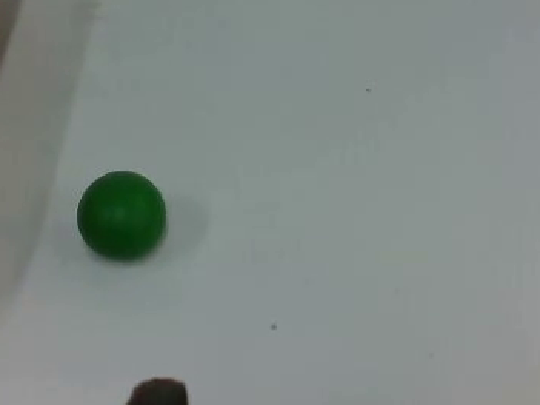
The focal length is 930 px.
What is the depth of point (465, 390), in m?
0.422
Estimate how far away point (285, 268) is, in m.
0.467
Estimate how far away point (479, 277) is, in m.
0.461
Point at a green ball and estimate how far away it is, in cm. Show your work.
Location: (119, 210)
Edges: (77, 215), (165, 215)
Span in pixels = 165 - 77 = 88 px
Physical span ≈ 4.3 cm
Distance = focal length · physical span / span in pixels = 930 · 4.3 / 88 = 45.4 cm
